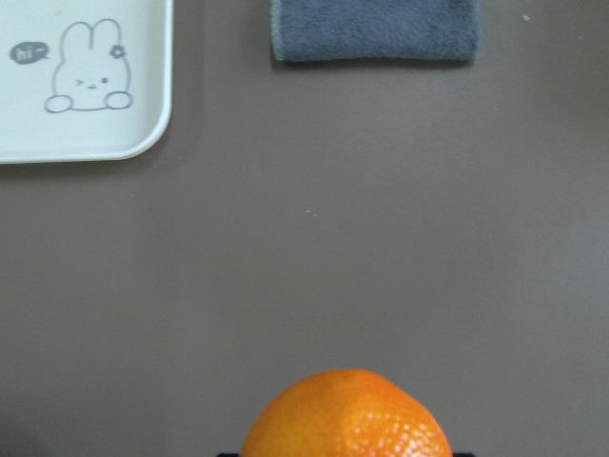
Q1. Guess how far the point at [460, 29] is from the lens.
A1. Approx. 10.2 inches.

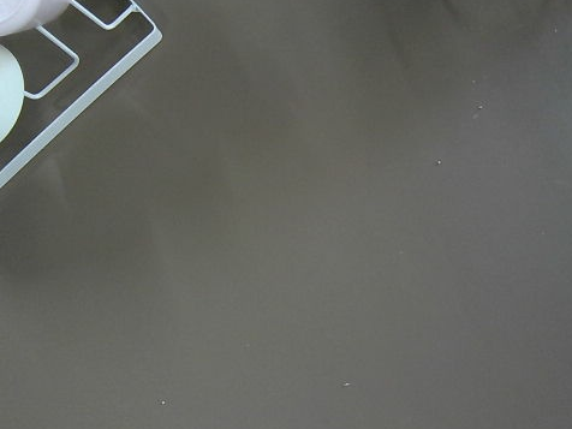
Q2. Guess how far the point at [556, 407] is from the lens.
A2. Approx. 14.1 inches.

